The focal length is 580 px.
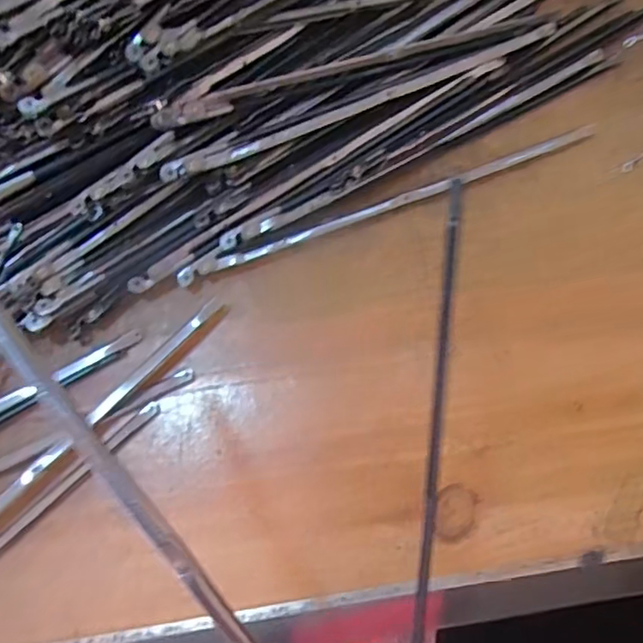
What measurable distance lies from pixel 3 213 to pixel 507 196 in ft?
0.672

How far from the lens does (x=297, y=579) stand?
214 millimetres

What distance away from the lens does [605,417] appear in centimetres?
22.4

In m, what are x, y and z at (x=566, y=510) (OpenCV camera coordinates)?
(0.091, 0.070, 0.216)

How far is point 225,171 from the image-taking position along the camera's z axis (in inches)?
9.06

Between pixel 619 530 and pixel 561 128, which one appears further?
pixel 561 128

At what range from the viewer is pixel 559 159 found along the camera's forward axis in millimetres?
255

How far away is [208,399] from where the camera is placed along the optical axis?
230 millimetres

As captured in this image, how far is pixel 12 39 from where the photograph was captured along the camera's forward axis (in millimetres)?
203

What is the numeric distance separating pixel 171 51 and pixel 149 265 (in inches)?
3.16

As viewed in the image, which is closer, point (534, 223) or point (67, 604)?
point (67, 604)

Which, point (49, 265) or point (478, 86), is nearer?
point (49, 265)

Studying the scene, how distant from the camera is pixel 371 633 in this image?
0.672 feet

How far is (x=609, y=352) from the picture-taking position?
233mm

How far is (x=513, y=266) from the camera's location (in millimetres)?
240

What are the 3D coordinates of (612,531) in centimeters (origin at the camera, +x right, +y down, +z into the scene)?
(10.6, 7.7, 21.2)

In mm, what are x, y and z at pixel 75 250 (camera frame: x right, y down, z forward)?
(-96, -28, 227)

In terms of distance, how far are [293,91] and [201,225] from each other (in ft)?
0.229

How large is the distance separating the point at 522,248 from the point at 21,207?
0.202 meters

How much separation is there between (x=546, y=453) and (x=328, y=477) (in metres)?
0.083

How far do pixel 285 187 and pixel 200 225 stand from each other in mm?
39
